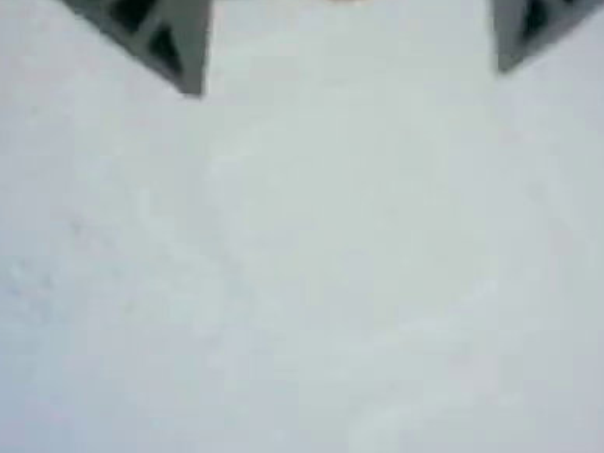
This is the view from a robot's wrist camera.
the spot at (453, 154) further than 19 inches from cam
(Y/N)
N
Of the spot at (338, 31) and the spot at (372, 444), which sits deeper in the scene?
the spot at (338, 31)
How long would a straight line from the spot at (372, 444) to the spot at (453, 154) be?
approx. 5.5 inches
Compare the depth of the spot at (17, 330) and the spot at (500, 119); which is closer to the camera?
the spot at (17, 330)
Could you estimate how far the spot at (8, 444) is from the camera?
approx. 9.4 inches
